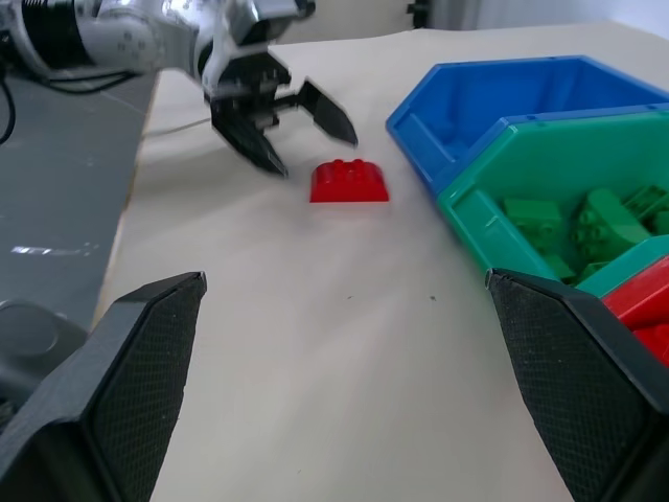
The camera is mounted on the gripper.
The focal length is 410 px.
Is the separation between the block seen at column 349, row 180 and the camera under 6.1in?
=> No
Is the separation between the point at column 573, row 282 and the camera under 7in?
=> No
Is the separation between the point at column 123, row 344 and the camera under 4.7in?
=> Yes
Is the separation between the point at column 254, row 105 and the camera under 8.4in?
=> No
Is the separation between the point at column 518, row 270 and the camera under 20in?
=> Yes
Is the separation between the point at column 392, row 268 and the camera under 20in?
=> Yes
